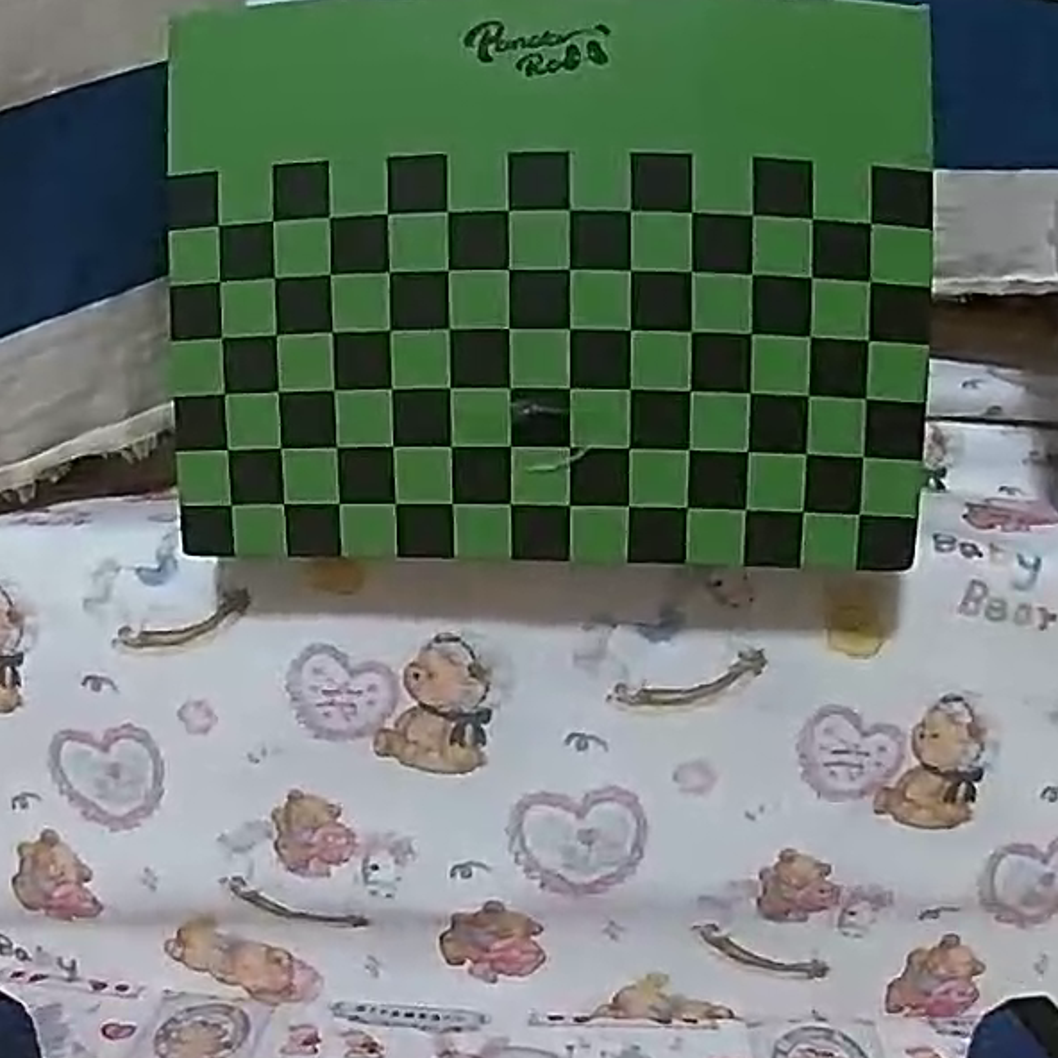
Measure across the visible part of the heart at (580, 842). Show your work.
Physical size ≈ 3.7 cm
Edges: (509, 847), (648, 838)
Apparent size = √((648 - 509)² + (847 - 838)²) = 139 px
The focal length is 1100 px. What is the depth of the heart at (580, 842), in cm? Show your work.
Depth = focal length · physical size / apparent size = 1100 · 3.7 / 139 = 29.3 cm
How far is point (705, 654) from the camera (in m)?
0.270
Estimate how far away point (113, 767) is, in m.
0.293
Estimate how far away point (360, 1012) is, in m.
0.308
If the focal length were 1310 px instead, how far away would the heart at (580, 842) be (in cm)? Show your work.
Depth = focal length · physical size / apparent size = 1310 · 3.7 / 139 = 34.9 cm
